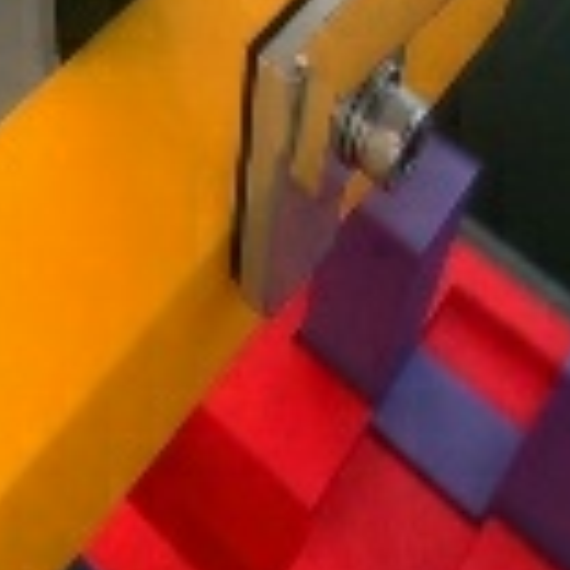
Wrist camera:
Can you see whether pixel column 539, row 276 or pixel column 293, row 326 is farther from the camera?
pixel column 539, row 276

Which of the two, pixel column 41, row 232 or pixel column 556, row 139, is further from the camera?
pixel column 556, row 139

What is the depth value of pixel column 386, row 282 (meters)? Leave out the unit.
0.248

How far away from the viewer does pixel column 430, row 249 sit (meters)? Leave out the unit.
0.242

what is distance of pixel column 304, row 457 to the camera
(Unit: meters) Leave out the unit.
0.265

